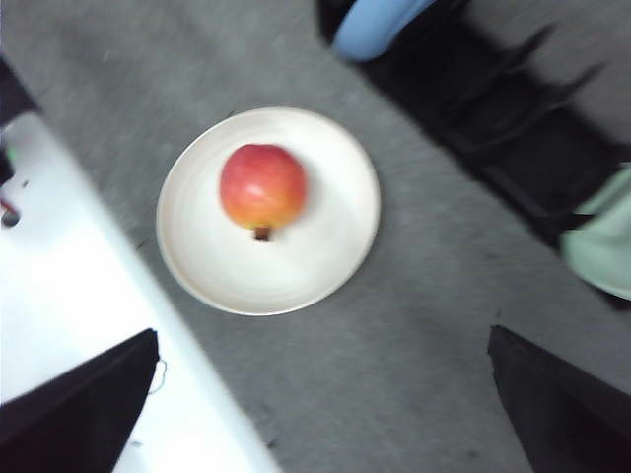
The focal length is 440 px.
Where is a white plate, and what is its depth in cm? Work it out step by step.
Location: (240, 275)
Endpoints: (157, 211), (379, 211)
Size in the image = 379 − 157 = 222 px
True size ≈ 20.4 cm
Distance = focal length × true size / size in the image = 440 × 20.4 / 222 = 40.4 cm
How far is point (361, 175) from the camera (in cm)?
42.3
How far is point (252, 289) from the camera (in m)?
0.40
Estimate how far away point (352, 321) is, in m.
0.40
